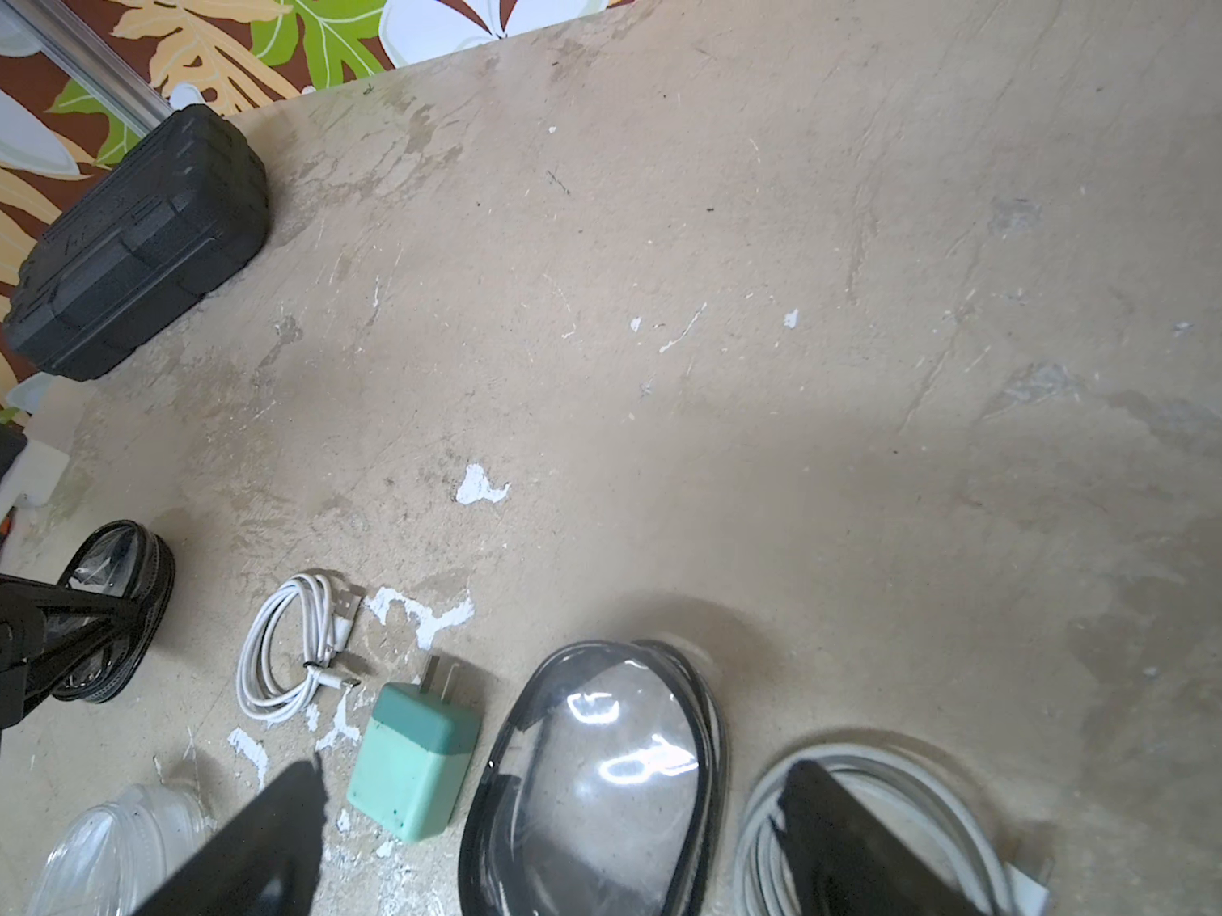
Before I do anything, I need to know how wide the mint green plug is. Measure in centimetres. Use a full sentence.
A gripper closing on the mint green plug needs an opening of about 4.5 cm.
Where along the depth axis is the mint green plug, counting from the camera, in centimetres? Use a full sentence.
Along the camera's viewing axis, the mint green plug is 22.0 cm out.
